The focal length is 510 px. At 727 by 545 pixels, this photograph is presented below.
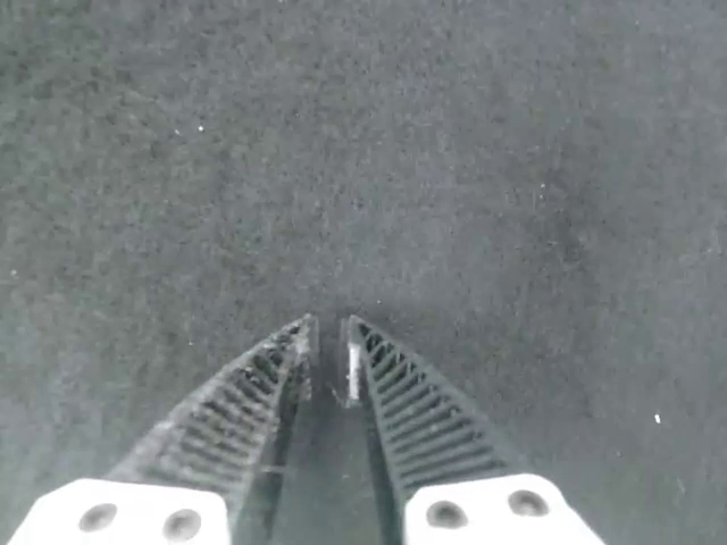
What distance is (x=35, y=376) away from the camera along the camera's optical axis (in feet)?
0.41

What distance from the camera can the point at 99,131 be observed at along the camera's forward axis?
0.420 feet

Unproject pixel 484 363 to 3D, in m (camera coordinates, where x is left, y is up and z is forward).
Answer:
(-0.036, -0.028, 0.147)

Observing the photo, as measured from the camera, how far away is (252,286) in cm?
13.5

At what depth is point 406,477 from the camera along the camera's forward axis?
0.276ft

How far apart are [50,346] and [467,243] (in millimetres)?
111

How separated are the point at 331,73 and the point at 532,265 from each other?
0.255 ft

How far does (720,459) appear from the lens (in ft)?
0.52

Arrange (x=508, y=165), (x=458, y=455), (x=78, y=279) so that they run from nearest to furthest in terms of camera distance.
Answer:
(x=458, y=455) < (x=78, y=279) < (x=508, y=165)

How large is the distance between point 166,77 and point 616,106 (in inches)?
4.99

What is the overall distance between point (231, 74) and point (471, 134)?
0.07 meters

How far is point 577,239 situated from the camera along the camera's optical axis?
0.497 feet

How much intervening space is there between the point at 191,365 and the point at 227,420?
42 millimetres

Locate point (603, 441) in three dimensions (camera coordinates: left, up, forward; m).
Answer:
(-0.073, -0.052, 0.153)

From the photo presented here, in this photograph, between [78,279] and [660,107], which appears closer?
[78,279]

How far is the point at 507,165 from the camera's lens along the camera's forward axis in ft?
0.48

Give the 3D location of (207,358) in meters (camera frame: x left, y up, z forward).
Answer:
(0.039, -0.024, 0.133)

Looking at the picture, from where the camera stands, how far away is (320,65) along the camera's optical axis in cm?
13.8

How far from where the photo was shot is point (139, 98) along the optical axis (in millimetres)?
130

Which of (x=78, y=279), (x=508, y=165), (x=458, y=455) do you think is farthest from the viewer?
(x=508, y=165)

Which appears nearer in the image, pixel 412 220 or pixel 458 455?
pixel 458 455

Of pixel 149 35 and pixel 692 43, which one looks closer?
pixel 149 35

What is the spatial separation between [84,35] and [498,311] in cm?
12.9
